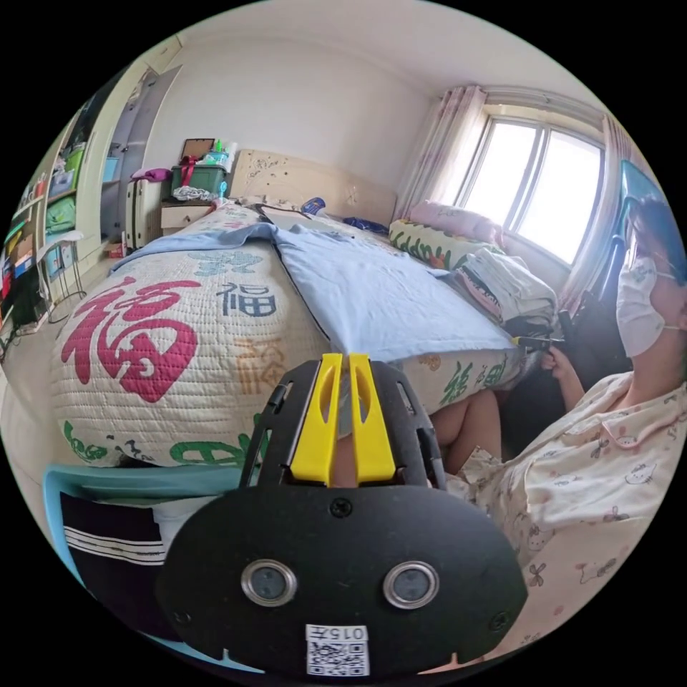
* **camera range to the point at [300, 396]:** 9 cm.
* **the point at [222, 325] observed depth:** 21 cm.
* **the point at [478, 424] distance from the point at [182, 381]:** 75 cm.
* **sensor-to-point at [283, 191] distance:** 169 cm.
